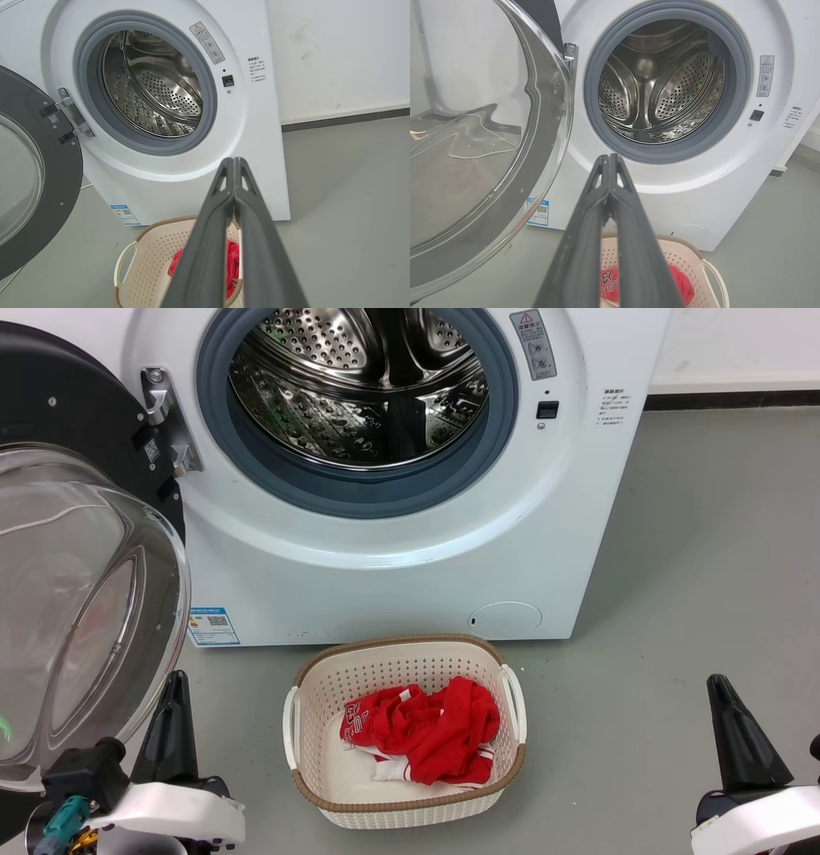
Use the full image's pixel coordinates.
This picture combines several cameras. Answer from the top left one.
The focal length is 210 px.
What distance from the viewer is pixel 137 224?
82.1 cm

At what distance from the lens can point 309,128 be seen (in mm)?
1048

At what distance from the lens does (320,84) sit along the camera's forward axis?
3.021ft

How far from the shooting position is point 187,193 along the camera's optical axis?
0.66 metres

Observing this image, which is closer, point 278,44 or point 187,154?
point 187,154

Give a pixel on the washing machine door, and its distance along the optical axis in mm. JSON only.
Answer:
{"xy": [5, 179], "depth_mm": 473}

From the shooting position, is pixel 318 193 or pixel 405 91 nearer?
pixel 318 193

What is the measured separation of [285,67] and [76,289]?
3.803ft

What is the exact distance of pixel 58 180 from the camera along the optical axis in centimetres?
55.1

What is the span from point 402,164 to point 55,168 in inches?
43.42

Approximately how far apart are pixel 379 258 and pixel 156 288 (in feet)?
2.02

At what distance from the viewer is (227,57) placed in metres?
0.42

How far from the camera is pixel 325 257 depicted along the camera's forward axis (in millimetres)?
546

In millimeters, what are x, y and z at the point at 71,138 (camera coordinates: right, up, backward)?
(-337, 39, -574)

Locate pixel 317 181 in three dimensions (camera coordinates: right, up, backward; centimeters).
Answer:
(42.8, -10.8, -76.7)

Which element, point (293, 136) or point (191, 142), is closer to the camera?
point (191, 142)

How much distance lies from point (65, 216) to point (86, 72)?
14.18 inches

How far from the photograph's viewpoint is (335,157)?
83.7 cm
